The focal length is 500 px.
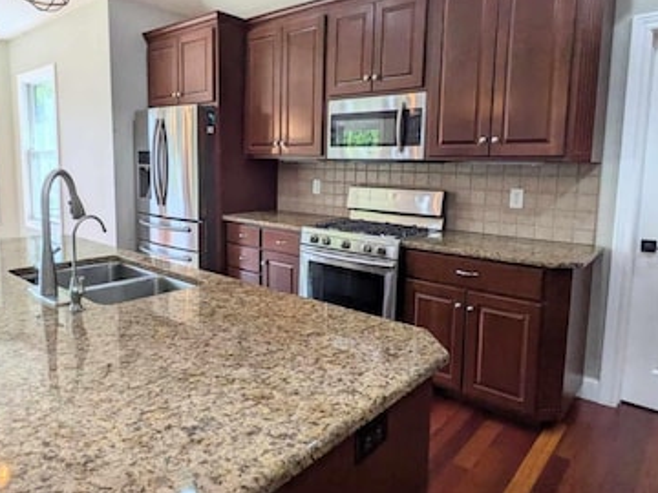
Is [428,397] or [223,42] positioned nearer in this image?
[428,397]

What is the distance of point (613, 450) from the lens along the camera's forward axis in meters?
2.48

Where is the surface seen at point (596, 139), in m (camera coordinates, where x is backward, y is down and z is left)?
(-2.63, -0.55, -1.36)

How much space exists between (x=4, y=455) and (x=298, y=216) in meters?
3.17

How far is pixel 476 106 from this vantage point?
8.85 ft

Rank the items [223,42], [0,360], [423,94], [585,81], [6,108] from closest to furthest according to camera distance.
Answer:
[0,360] → [585,81] → [423,94] → [223,42] → [6,108]

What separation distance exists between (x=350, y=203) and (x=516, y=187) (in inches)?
44.5

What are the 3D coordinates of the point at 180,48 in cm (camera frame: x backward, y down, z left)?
(-376, -155, 117)

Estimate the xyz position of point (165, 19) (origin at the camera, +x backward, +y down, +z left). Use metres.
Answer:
(-4.17, -1.98, 1.43)

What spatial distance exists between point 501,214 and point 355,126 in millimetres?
1043

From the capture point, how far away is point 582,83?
7.89ft

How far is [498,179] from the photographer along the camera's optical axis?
9.94 feet

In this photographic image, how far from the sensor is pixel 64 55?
432cm

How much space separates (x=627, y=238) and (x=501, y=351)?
90 centimetres

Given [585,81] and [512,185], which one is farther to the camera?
[512,185]

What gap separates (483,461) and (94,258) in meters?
1.97

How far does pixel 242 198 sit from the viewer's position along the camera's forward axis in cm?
387

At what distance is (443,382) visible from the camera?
284 centimetres

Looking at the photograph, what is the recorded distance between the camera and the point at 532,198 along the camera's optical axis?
115 inches

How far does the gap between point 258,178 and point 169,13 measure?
1.69 metres

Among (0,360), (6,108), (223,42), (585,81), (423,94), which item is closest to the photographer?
(0,360)

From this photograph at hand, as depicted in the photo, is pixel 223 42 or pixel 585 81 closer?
pixel 585 81

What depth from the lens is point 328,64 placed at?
3.27 m
